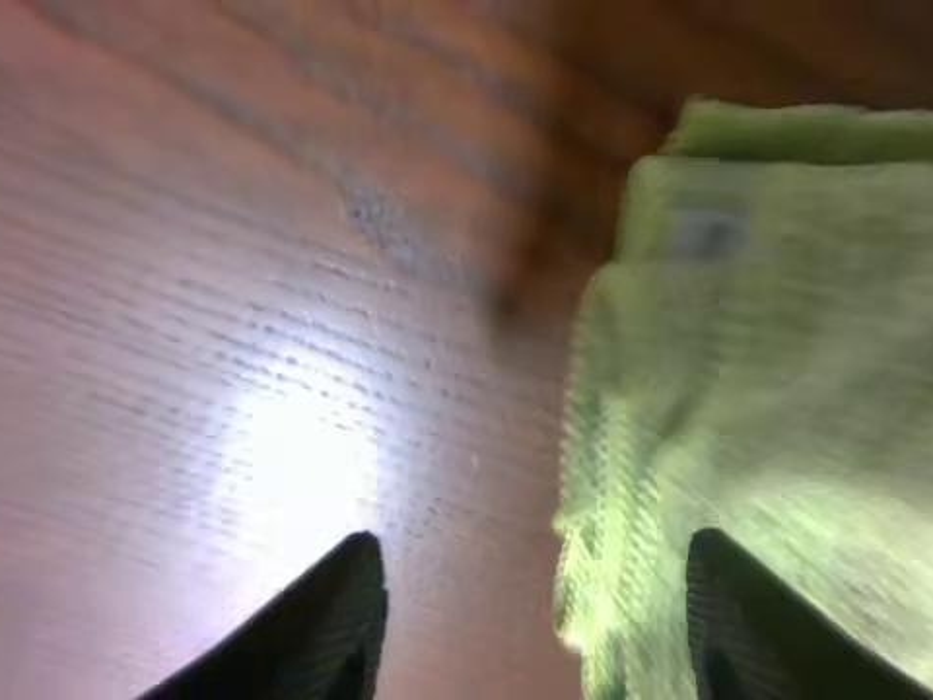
> Please say if the small white tag is on the left or right of the tool.
right
> Report the horizontal and vertical correction that brings the gripper in line with the cloth at (863, 387). Measure in centimetres. Leave out the unit. Use signs: + is left and up.
-6.2, +1.6
> How far ahead of your fingertips is the small white tag, counting only the way the gripper faces? Measure in centimetres. Leave out the unit.
4.0
> How far does the TCP still need to travel forward to reach the level of the cloth at (863, 387)? Measure in centimetres. Leave out the unit.
3.0
> My hand camera: how far up or down to the small white tag from my aim? Measure in centimetres. Leave out the unit. Positive means up.
+4.3
